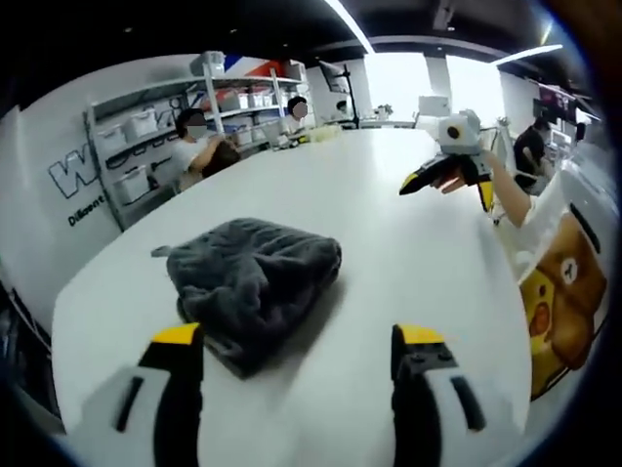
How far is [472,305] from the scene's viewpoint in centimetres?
18.4

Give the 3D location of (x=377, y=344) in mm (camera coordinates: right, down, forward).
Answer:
(69, 115, 183)

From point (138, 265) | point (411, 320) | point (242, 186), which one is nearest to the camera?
point (411, 320)

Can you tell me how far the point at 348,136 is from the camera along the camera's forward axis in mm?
1423

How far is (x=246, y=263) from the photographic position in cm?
19.9

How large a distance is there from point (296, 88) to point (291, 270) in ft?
17.270

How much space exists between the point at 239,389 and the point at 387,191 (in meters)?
0.489

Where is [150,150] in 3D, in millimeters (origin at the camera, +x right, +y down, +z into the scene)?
(-1901, -986, 1748)

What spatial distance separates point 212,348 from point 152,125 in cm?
236.6

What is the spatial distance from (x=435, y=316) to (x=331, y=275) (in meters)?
0.134

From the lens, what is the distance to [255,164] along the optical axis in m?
1.032

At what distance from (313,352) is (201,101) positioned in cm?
339.4

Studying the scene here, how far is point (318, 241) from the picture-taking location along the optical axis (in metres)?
0.233

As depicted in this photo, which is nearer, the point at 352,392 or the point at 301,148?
the point at 352,392

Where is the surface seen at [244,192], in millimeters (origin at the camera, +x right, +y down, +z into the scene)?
(-221, -135, 654)

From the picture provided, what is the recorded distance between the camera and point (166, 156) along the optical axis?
6.409 feet

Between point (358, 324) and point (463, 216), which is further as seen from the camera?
point (463, 216)

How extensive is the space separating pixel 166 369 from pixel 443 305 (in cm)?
26.4

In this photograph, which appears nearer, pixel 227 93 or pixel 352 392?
pixel 352 392

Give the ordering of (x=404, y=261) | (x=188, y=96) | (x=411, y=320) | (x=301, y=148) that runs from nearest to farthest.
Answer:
1. (x=411, y=320)
2. (x=404, y=261)
3. (x=301, y=148)
4. (x=188, y=96)

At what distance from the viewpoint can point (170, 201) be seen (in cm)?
83.2

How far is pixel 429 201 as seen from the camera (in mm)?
406

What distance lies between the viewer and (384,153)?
81.9 centimetres
